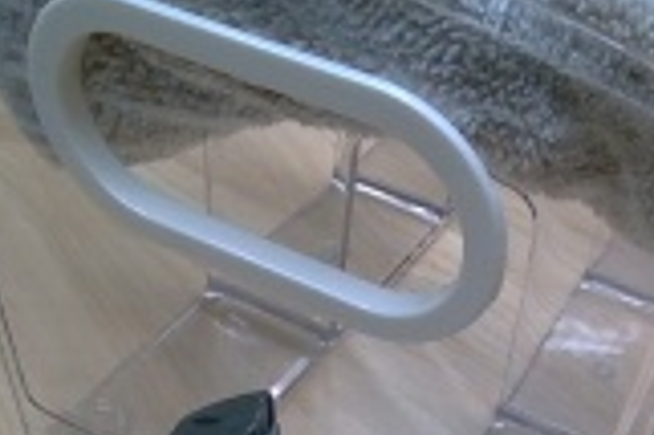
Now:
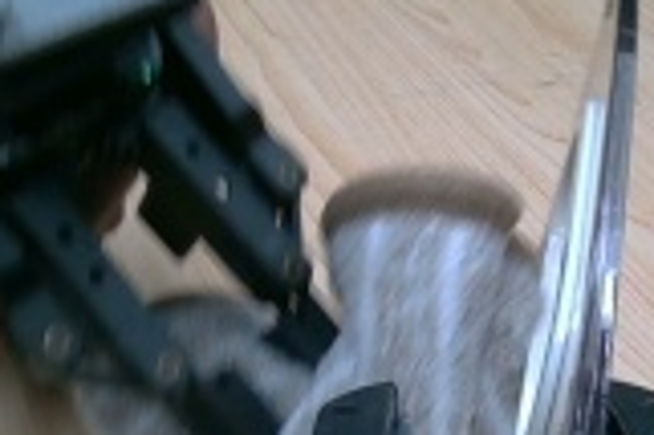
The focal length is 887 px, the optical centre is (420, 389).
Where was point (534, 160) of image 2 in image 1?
hidden
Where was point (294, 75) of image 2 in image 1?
out of view
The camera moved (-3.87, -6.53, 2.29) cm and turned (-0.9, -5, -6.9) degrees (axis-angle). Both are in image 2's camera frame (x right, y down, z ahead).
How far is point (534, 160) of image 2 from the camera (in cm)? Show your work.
In image 1: hidden, so can't triangulate
Depth ≈ 38.9 cm
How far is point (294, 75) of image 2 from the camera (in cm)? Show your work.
In image 1: out of view, so can't triangulate
Depth ≈ 40.9 cm
